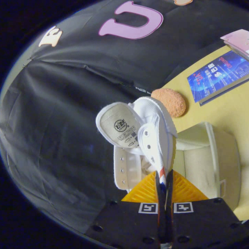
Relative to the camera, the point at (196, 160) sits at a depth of 31.7 centimeters.
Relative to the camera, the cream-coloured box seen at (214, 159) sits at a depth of 12.2 centimeters.
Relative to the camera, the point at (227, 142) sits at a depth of 16.2 centimeters.
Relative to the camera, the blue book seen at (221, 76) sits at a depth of 25.2 centimeters.
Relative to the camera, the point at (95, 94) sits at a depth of 74.0 centimeters.
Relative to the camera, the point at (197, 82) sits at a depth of 36.1 centimeters.
